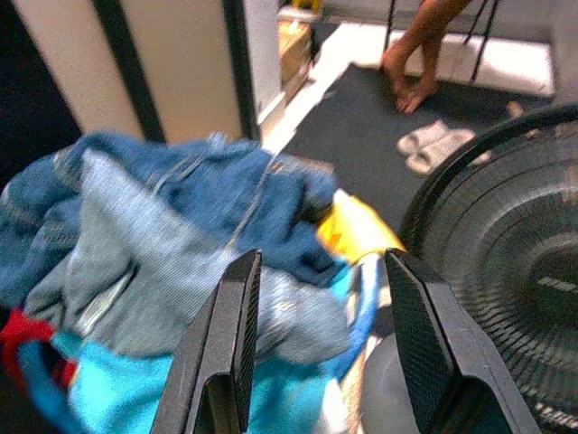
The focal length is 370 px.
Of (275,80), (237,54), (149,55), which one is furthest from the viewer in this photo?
(275,80)

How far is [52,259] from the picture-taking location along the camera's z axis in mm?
217

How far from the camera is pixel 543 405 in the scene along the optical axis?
363mm

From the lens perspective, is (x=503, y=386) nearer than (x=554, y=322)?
Yes

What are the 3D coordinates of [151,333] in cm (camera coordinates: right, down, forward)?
(-6.9, 5.9, 18.0)

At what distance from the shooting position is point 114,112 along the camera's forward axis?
0.843m

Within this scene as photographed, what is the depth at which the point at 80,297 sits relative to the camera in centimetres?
18.5

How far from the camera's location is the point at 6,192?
0.770 ft

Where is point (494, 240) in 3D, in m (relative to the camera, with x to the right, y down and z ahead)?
(0.203, 0.027, 0.360)

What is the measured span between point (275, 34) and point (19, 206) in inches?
42.90

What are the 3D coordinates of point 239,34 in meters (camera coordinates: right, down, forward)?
(-0.136, -0.488, 0.992)

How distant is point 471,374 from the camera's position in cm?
6.6

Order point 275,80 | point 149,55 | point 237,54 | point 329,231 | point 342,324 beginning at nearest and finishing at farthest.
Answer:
point 342,324 < point 329,231 < point 149,55 < point 237,54 < point 275,80

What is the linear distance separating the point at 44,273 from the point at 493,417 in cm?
23.8

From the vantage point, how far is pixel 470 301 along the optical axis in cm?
37.3

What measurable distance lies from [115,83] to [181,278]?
82.3 cm

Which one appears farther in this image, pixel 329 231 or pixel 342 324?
pixel 329 231

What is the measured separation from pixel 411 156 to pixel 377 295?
0.999 m

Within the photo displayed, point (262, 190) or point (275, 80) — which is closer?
point (262, 190)

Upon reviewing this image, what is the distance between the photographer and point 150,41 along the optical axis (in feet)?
2.759

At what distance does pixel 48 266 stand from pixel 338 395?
18.9cm

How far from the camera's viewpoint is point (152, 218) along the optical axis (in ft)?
0.535

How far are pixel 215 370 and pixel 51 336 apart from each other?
8.47 inches
